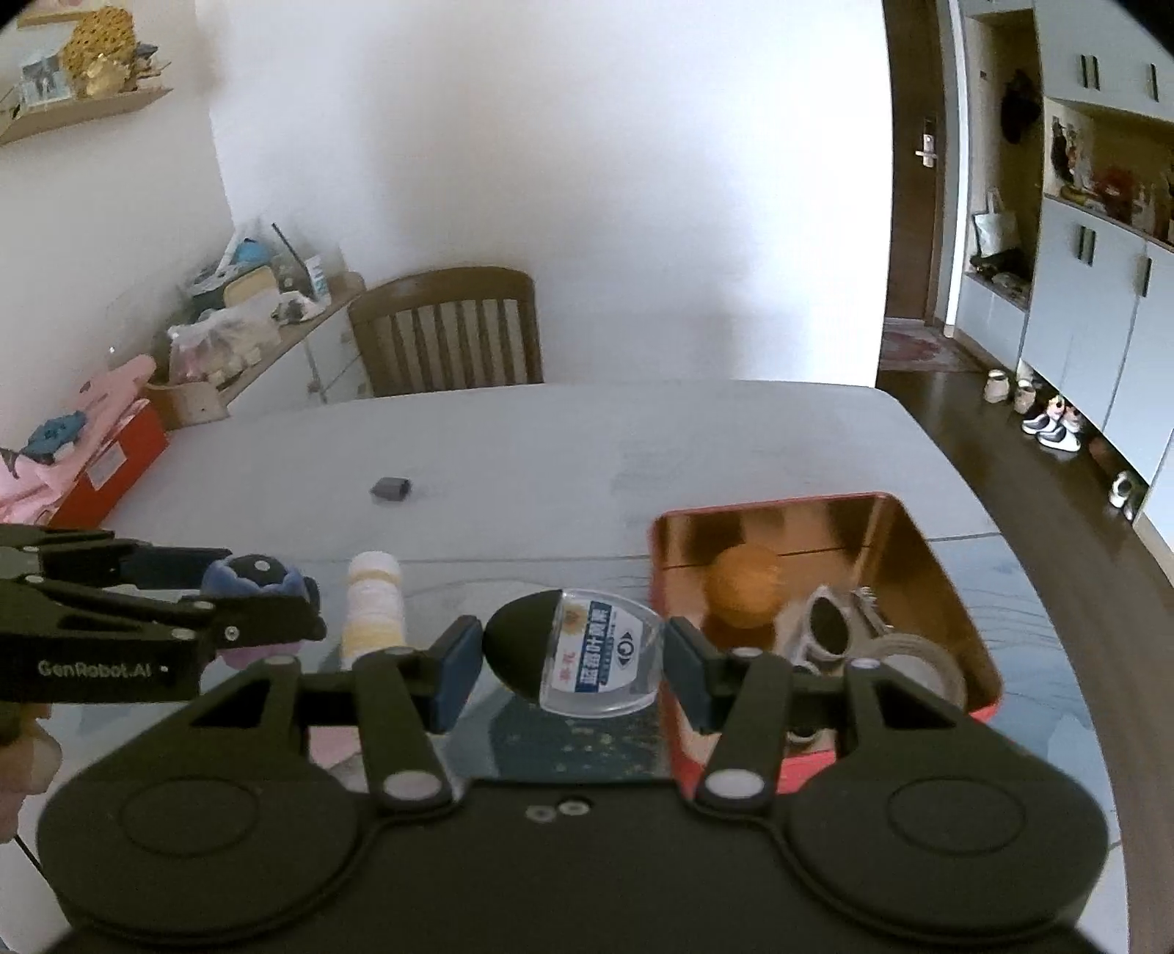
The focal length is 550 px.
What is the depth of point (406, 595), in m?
0.410
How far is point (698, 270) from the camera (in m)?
1.146
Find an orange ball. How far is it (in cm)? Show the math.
Position in the image: (743, 581)
Opposite edges: (740, 544), (749, 629)
Size in the image = sqrt((749 - 740)^2 + (629 - 544)^2) = 85 px
Actual size ≈ 5.3 cm
Distance = focal length * actual size / size in the image = 550 * 5.3 / 85 = 34.3 cm
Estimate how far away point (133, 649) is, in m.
0.103
